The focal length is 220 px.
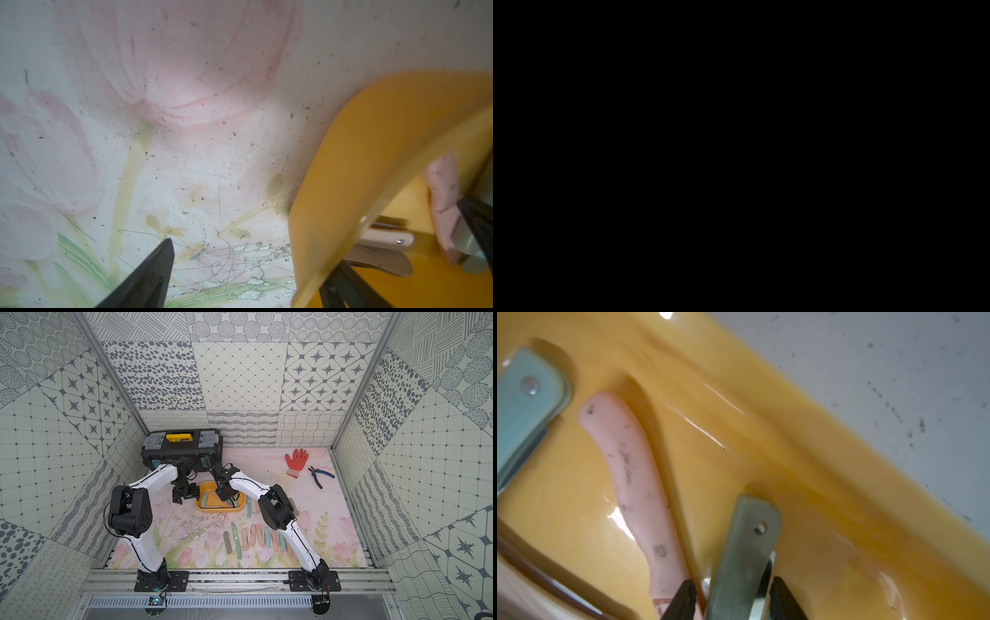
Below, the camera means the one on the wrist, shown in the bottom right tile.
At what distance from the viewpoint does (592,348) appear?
0.084 m

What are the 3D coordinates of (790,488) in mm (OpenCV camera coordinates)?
(21, 9, 97)

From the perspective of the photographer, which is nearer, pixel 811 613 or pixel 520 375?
pixel 520 375

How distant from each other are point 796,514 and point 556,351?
118 millimetres

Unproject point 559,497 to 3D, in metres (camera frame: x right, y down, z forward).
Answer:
(-0.085, 0.013, 0.093)

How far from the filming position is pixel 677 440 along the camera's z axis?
0.298ft

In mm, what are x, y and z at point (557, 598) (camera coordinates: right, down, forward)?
(-88, 59, 95)

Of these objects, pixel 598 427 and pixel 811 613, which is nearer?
pixel 598 427

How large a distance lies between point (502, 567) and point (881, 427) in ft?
0.582

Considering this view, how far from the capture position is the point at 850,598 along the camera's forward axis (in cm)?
10.5

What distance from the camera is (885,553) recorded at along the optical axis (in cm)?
10.3

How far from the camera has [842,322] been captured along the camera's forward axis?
0.295 ft

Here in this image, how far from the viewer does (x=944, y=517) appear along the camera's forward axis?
0.104m

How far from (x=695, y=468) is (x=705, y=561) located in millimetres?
42

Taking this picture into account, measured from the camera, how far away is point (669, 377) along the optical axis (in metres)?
0.087

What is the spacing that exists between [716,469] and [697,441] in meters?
0.014

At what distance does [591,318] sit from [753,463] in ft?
0.277

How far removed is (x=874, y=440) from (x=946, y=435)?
0.099 ft

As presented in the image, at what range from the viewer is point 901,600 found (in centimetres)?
10.6

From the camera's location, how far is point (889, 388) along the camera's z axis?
0.311 ft

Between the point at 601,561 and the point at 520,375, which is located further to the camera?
the point at 601,561
